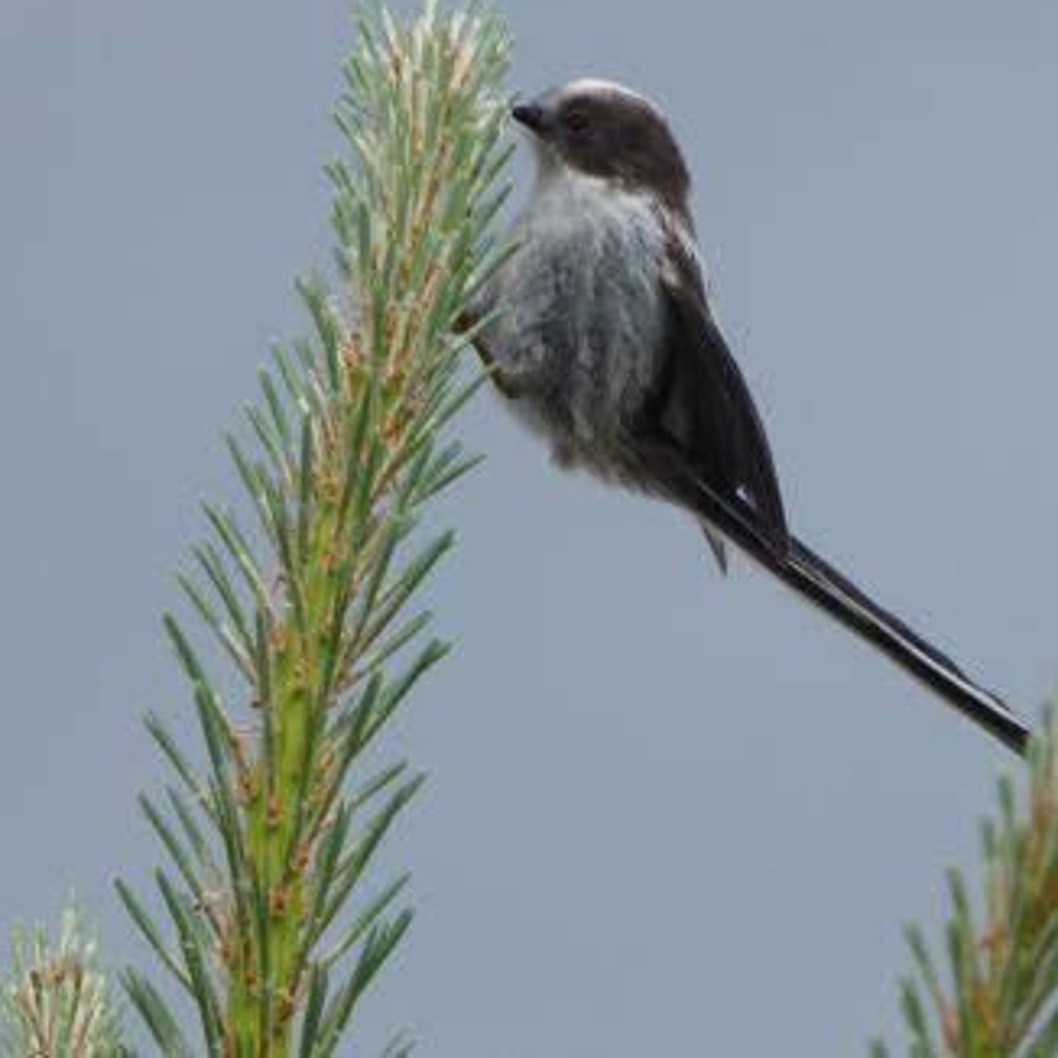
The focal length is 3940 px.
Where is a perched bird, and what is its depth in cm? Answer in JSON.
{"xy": [653, 358], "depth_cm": 63.1}
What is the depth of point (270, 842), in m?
0.35
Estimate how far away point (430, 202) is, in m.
0.37
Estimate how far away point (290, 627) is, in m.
0.35
